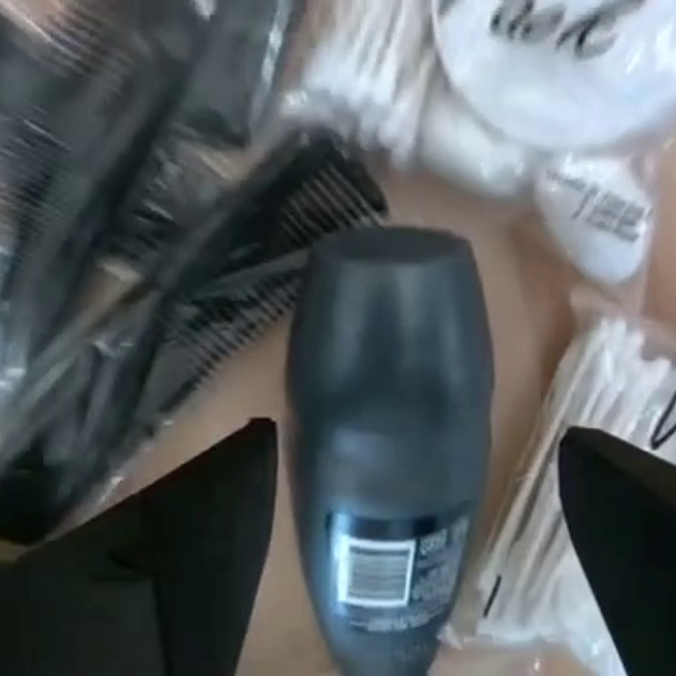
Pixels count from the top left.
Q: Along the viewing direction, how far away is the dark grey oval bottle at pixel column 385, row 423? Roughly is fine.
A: 11 centimeters
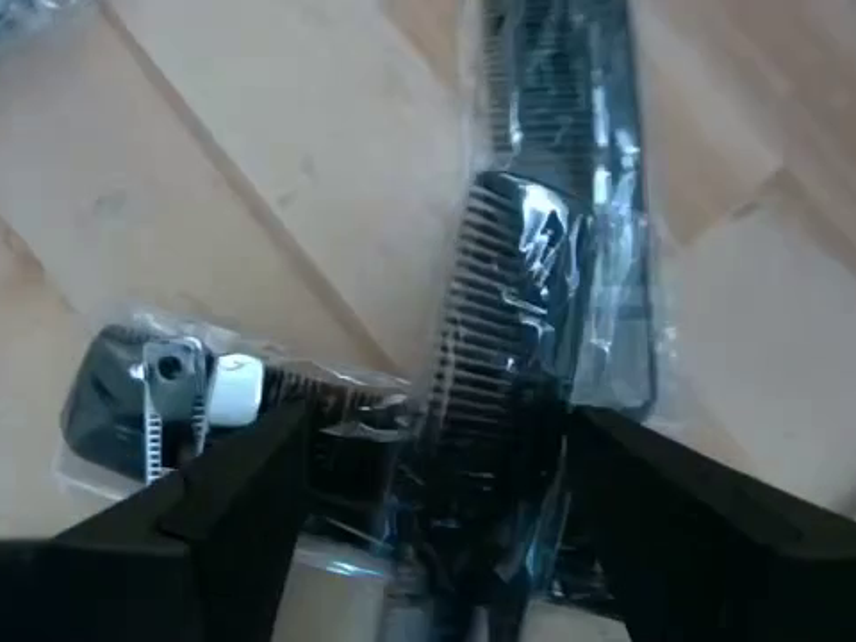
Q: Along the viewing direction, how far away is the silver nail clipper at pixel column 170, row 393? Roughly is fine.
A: 11 centimeters
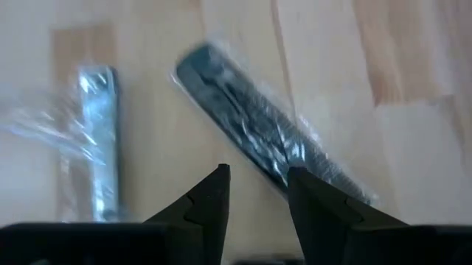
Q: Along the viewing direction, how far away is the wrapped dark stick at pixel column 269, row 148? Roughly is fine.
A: 12 centimeters
